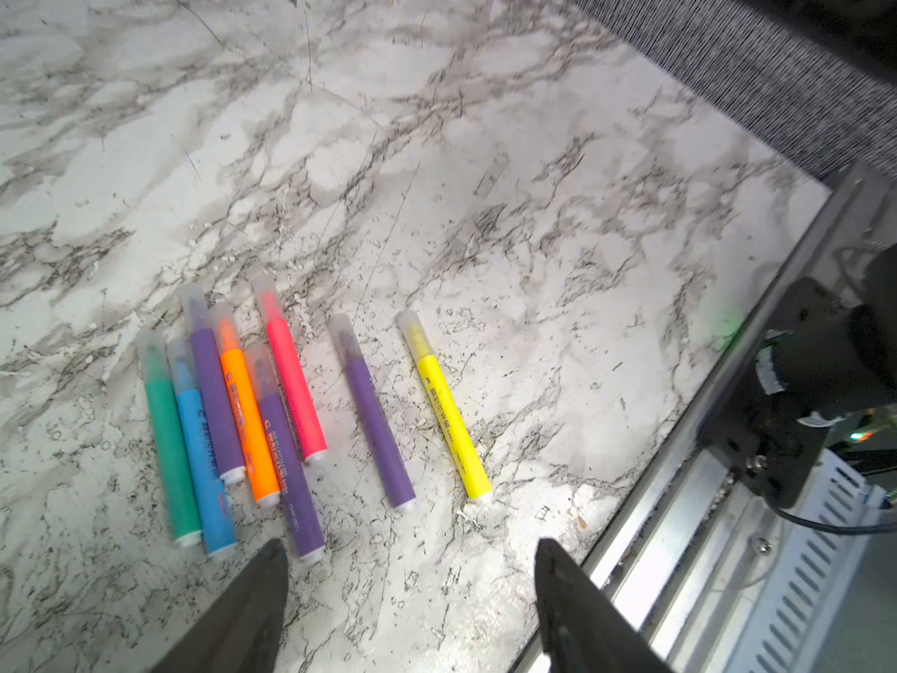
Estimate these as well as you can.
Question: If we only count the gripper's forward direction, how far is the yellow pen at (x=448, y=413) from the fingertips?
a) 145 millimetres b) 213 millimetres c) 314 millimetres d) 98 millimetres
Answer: a

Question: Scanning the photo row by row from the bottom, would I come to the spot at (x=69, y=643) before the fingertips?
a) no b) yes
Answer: b

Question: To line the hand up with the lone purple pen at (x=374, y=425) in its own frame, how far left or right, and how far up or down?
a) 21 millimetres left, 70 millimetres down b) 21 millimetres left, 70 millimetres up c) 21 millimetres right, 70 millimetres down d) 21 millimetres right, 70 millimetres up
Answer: a

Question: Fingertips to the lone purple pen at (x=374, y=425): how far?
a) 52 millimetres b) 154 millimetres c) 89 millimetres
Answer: b

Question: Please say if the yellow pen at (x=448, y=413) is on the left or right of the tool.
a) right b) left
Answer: a

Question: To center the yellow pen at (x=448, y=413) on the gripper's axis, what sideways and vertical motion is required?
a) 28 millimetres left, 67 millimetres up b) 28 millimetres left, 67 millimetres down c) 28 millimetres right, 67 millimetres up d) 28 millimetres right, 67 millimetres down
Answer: d

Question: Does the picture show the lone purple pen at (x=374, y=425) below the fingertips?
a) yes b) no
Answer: b

